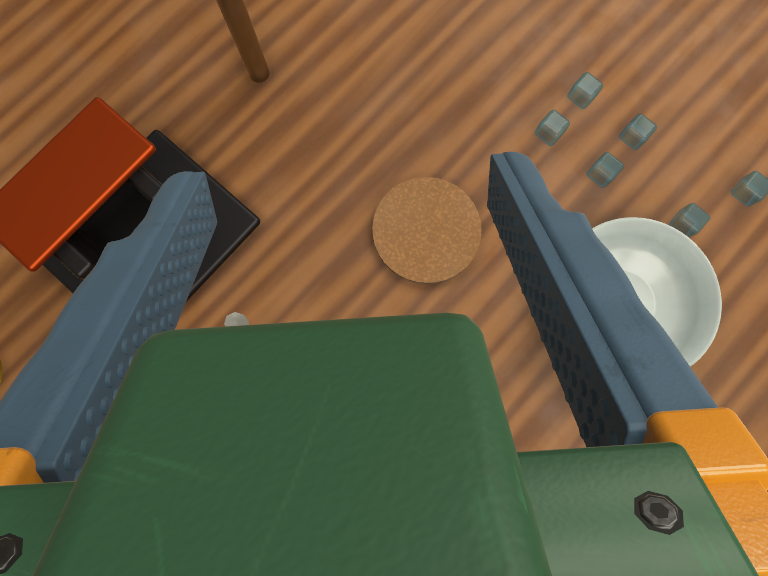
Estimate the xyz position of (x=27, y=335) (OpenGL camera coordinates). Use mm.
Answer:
(-257, -34, -408)

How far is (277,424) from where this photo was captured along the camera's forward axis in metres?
0.041

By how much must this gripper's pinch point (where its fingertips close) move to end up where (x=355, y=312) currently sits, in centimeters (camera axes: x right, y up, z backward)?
(-1.1, -4.7, -24.5)

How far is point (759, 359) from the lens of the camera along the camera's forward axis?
406 mm

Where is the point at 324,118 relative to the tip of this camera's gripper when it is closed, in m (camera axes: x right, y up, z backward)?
(-0.036, 0.101, -0.269)

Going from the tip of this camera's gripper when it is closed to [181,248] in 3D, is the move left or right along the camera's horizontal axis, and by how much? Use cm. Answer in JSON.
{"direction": "left", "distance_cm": 3.8}

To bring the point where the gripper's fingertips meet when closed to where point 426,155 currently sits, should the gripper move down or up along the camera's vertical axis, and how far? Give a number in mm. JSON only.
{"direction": "up", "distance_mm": 72}

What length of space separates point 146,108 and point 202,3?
0.319ft

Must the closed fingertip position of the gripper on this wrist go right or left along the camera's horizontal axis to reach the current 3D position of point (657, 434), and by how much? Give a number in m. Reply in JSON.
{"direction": "right", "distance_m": 0.047}

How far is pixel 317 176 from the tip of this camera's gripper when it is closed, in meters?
0.271

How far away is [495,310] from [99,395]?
13.49 inches

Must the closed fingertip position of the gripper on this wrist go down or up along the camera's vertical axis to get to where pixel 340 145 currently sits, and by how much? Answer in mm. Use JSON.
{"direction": "up", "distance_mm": 79}

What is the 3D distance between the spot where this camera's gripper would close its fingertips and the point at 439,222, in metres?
0.257

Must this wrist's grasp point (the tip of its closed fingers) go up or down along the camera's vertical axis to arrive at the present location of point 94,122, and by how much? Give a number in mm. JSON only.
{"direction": "up", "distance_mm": 68}

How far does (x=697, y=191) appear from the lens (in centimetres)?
42.6

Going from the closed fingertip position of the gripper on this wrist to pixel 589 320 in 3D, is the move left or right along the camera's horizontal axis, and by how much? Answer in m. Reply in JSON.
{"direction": "right", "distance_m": 0.046}

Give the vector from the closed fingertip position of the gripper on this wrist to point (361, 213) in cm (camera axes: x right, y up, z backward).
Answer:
(-0.7, 2.7, -25.7)

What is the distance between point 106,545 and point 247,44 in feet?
1.341

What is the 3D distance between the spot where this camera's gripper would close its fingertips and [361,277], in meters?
0.250

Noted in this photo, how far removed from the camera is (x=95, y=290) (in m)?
0.113
